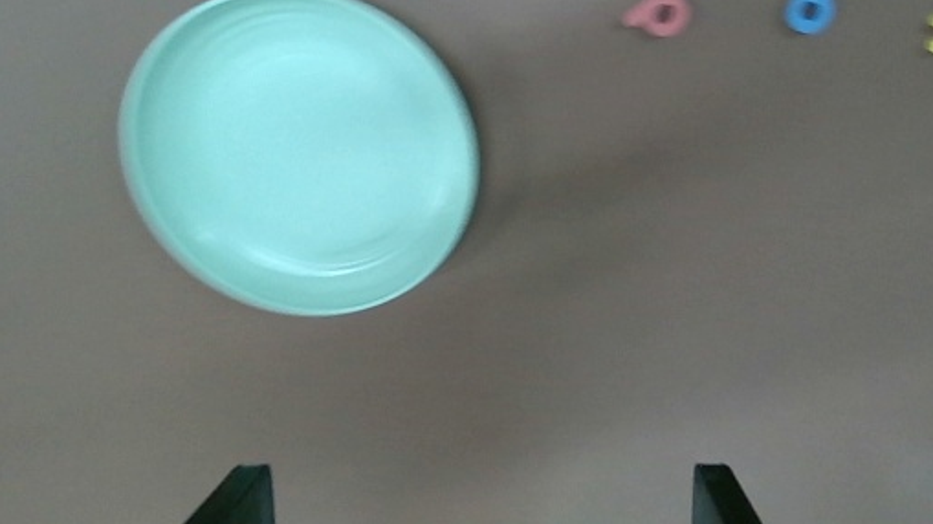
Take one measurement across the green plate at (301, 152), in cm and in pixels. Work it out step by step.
Real size ≈ 20.0 cm
Edge pixels: (121, 151), (477, 151)
Size in pixels = 477 − 121 = 356 px
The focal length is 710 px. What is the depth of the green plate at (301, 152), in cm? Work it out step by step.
Distance from the camera = focal length × real size / size in pixels = 710 × 20.0 / 356 = 39.9 cm
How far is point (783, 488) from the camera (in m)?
0.539
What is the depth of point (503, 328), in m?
0.480
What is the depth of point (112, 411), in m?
0.494
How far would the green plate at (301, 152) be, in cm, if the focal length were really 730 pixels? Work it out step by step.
Distance from the camera = focal length × real size / size in pixels = 730 × 20.0 / 356 = 41.0 cm
